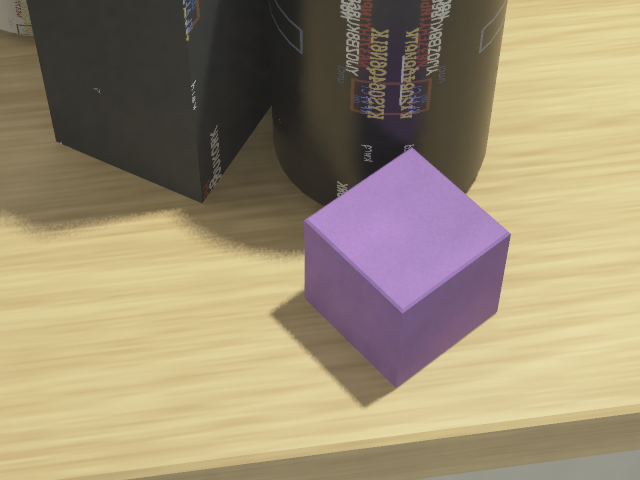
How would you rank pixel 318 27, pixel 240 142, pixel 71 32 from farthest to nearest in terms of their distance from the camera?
pixel 240 142 > pixel 71 32 > pixel 318 27

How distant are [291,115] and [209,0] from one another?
52mm

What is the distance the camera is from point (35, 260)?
0.52m

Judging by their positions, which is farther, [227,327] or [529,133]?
[529,133]

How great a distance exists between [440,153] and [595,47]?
0.11 meters

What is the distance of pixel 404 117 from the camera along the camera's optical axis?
48.2 cm

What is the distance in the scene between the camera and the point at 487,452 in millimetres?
497

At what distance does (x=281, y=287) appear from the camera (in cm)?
51.5

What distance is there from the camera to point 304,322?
1.664 ft

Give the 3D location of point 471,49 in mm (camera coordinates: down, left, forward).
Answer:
(-58, -46, 470)

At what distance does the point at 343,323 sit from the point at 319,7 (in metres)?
0.10

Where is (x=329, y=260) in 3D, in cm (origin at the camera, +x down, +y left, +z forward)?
(0.6, -0.3, 47.8)

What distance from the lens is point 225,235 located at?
0.53m

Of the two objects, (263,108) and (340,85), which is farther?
(263,108)

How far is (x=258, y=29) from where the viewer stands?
1.706 feet

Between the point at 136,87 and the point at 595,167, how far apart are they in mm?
165

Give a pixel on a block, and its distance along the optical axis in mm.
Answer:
[404,265], 466 mm

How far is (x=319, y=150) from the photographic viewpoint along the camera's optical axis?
505 mm
